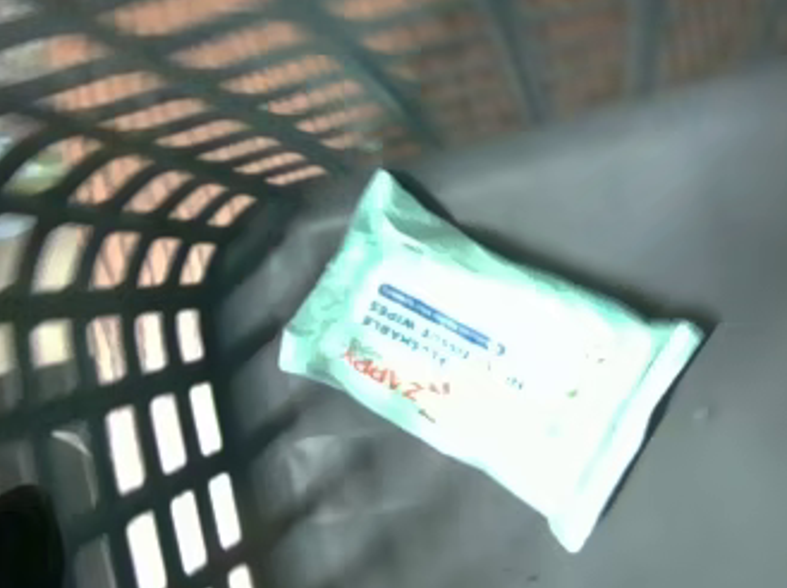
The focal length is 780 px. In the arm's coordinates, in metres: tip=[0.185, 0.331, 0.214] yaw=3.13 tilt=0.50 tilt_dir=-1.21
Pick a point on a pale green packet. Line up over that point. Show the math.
Pale green packet: at (508, 364)
Where the gripper would land: (522, 360)
Gap right in the image ~ -0.005 m
Gap up in the image ~ -0.002 m
Image right, in the arm's axes = (cos(yaw), sin(yaw)) = (cos(3.13), sin(3.13)) = (-1.000, 0.012)
Image up, in the arm's axes = (-sin(yaw), cos(yaw)) = (-0.012, -1.000)
Move = gap right * image right + gap up * image up = -0.005 * (-1.000, 0.012) + (-0.002) * (-0.012, -1.000) = (0.005, 0.002) m
Target = tip + move = (0.185, 0.331) + (0.005, 0.002) = (0.190, 0.333) m
Distance to move = sqrt(0.005**2 + 0.002**2) = 0.005 m
Lined up already (within 0.02 m)? 0.005 < 0.02, so yes
